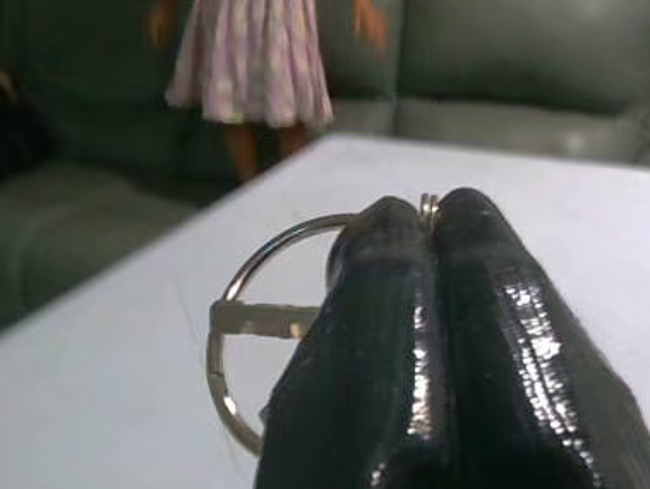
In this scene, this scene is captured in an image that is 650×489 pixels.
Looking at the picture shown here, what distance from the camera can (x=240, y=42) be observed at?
1416 mm

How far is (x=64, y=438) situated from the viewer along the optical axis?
12.51 inches

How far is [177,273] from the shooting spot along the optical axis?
47.2cm

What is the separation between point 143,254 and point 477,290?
0.451 meters

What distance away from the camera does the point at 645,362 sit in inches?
14.77

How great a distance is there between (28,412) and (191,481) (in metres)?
0.093

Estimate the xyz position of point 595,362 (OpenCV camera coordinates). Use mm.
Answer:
(26, 11, 65)

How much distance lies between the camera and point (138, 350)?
1.261 feet

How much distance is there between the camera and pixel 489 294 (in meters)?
0.070

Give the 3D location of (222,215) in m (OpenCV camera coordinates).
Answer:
(-0.085, -0.025, 0.587)

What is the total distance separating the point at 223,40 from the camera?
1.414m

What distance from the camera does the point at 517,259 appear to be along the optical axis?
7.5cm

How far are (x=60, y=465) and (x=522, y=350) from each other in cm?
28.0

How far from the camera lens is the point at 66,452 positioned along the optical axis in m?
0.309

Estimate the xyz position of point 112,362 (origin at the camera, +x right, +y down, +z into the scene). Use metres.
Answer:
(-0.109, 0.060, 0.372)
